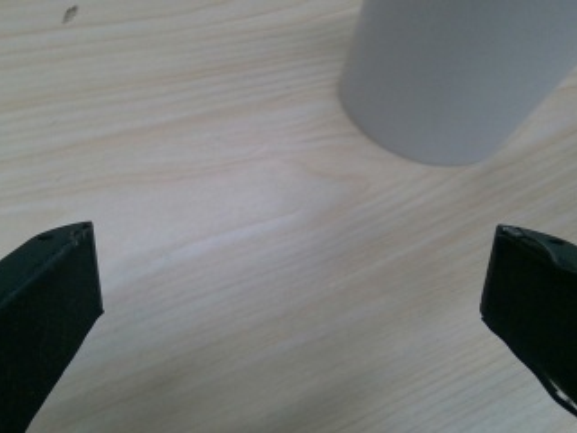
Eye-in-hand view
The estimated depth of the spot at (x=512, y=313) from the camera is 81 millimeters.
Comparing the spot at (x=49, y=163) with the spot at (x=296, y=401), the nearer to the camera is the spot at (x=296, y=401).
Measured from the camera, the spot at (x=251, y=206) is 151 millimeters away.
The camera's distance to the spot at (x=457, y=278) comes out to 147 millimeters.
